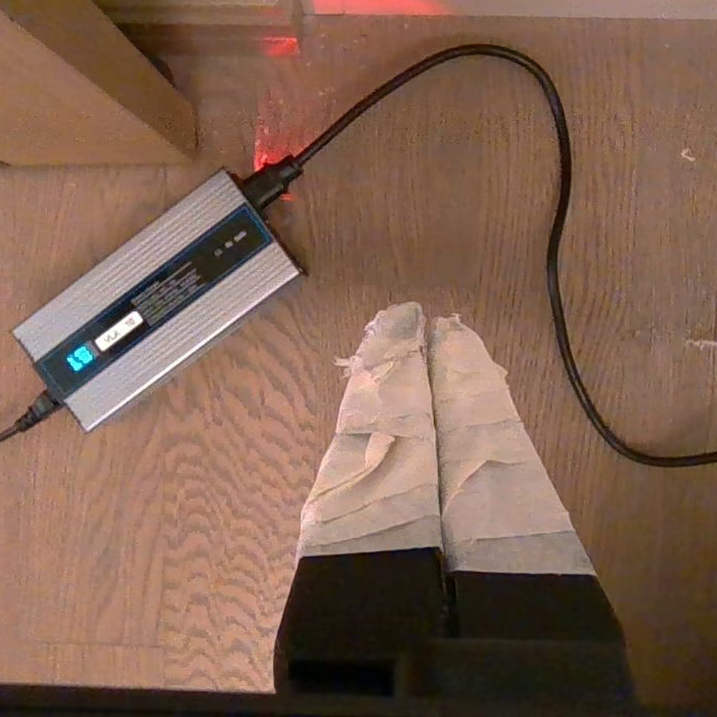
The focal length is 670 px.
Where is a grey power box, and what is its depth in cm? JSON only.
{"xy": [187, 278], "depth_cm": 50.8}
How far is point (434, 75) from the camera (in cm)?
54.2
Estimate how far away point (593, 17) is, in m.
0.533
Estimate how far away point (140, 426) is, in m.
0.572
